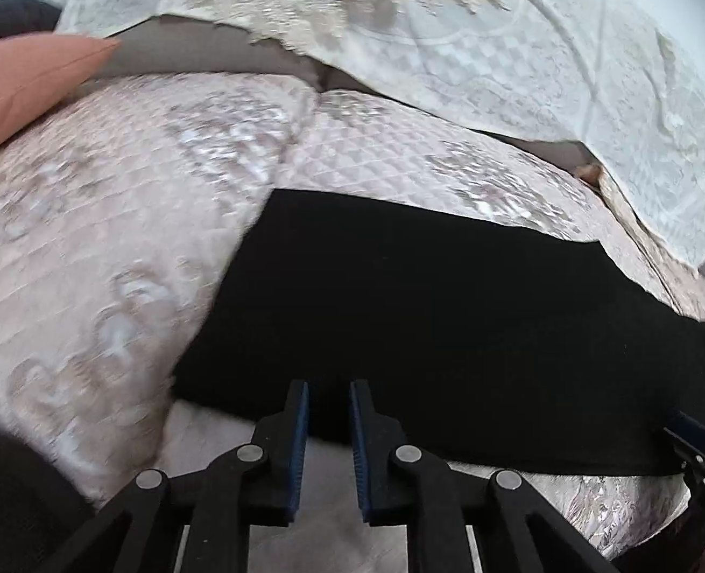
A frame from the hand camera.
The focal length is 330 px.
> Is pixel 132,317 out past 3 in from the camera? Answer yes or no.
Yes
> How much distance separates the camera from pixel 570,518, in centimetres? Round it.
Looks like 11 cm.
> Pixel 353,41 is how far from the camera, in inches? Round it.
Around 17 in.
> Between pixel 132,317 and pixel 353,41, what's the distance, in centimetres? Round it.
53 cm or so.
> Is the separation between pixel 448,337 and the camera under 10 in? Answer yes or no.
Yes
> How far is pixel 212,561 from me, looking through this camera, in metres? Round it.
I'd estimate 0.04 m.
